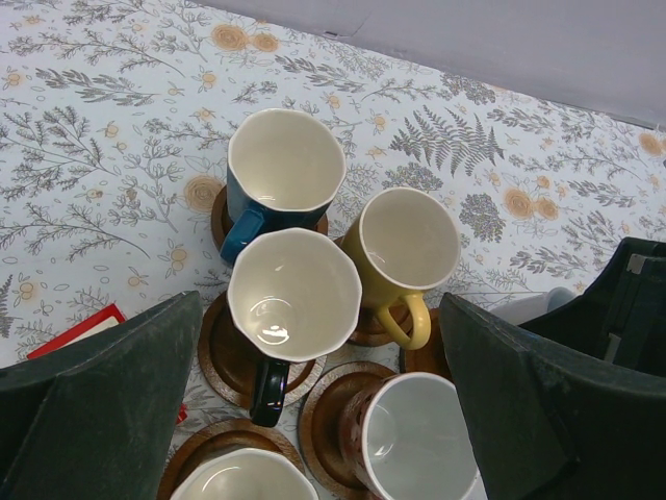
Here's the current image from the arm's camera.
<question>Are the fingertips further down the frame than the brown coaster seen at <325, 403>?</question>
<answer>No.</answer>
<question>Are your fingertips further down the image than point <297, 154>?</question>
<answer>Yes.</answer>
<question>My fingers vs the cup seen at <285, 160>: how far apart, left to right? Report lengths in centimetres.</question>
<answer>3 centimetres to the left or so.</answer>
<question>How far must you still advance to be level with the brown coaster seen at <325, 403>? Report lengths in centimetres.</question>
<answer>The brown coaster seen at <325, 403> is 4 centimetres ahead.</answer>
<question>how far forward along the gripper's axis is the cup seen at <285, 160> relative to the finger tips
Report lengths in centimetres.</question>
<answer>Still 17 centimetres.</answer>
